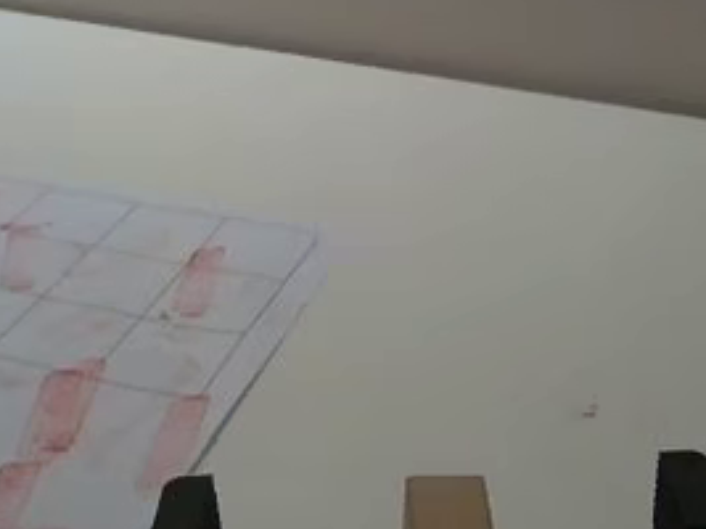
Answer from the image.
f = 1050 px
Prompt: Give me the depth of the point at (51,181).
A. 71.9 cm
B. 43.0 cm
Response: B

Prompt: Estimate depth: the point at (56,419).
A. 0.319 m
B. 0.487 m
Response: A

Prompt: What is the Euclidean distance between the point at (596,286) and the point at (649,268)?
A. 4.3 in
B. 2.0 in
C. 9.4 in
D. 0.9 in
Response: D

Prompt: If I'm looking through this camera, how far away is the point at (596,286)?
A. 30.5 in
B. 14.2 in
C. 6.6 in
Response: B

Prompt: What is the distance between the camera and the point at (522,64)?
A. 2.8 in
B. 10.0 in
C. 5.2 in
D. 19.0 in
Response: D

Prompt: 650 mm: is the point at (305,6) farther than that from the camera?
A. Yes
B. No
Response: B

